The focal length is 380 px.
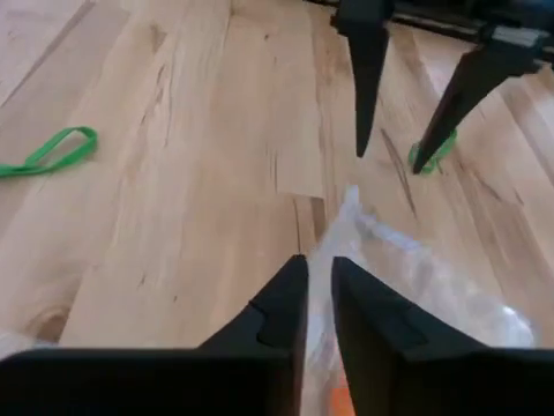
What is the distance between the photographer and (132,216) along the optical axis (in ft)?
0.72

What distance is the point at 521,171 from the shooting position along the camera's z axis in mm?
336

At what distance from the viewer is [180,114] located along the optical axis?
0.930 feet

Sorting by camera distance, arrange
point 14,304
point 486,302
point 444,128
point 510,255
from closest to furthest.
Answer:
point 14,304, point 444,128, point 486,302, point 510,255

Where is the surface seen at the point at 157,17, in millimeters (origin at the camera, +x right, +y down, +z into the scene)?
(-116, -184, 365)

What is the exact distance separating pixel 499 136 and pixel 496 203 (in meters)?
0.10

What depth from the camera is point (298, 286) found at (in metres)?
0.08

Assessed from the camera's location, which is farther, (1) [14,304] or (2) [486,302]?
(2) [486,302]

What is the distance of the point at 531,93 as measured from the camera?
0.45 metres

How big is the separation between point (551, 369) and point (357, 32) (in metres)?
0.19

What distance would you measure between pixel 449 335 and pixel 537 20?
184 millimetres

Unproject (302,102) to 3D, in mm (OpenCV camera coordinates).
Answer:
(23, -92, 326)

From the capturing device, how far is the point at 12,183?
21.7 centimetres

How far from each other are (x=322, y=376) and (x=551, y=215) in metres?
0.25

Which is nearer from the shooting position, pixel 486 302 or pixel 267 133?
pixel 486 302

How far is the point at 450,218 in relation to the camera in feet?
0.91

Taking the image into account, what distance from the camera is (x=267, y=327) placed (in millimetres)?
65
